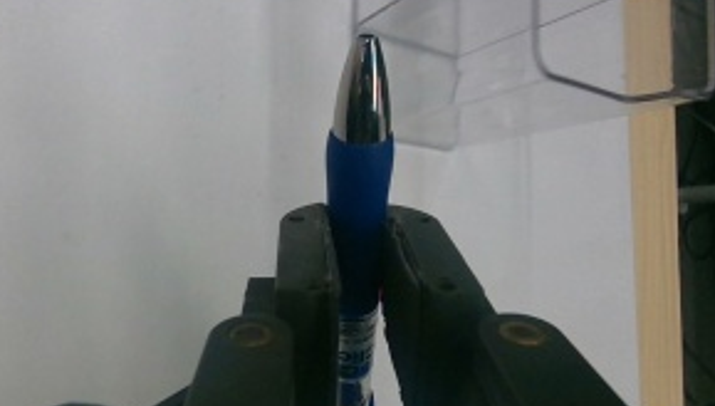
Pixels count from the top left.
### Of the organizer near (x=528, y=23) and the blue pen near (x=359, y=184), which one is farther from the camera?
the organizer

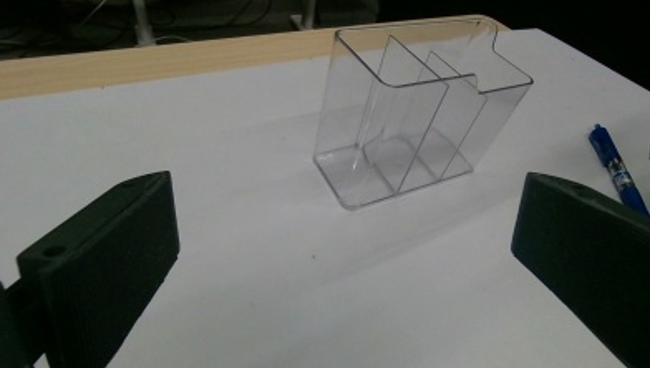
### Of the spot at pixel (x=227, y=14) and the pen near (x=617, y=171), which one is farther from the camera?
the spot at pixel (x=227, y=14)

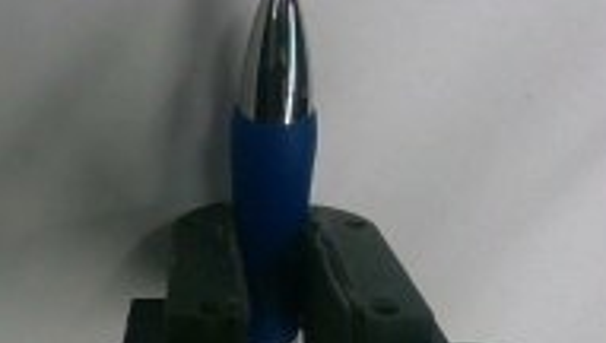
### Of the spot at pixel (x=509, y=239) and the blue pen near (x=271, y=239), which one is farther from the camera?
the spot at pixel (x=509, y=239)

